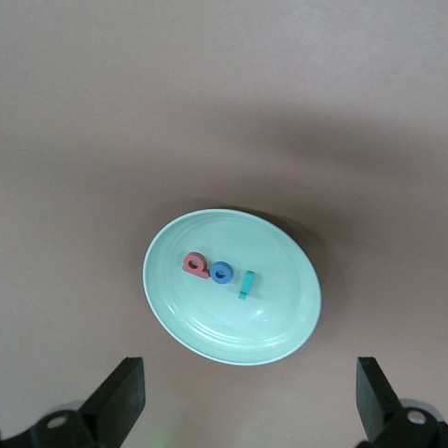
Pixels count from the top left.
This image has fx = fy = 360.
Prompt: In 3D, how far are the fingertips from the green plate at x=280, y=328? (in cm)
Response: 26.2 cm

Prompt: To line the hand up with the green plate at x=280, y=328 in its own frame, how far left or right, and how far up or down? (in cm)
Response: right: 1.7 cm, then down: 7.6 cm

